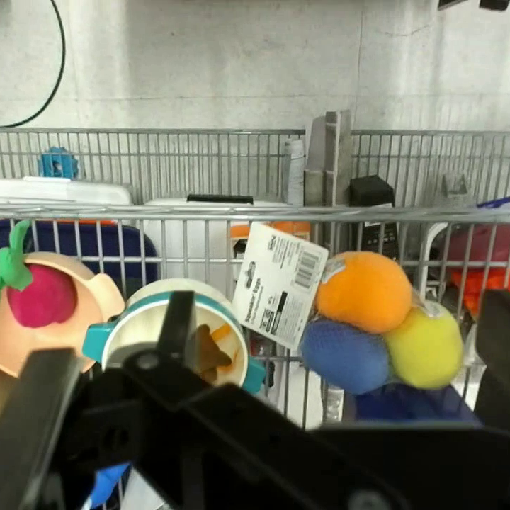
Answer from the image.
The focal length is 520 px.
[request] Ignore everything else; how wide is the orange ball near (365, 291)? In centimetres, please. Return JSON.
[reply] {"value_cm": 8.1}
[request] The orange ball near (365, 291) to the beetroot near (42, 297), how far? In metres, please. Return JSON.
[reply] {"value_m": 0.269}
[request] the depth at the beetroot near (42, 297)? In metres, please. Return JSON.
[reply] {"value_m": 0.435}
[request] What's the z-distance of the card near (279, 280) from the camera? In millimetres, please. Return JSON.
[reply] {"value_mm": 467}
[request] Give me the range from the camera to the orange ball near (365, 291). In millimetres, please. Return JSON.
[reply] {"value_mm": 432}
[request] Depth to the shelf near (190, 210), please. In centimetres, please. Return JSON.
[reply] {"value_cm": 49.0}
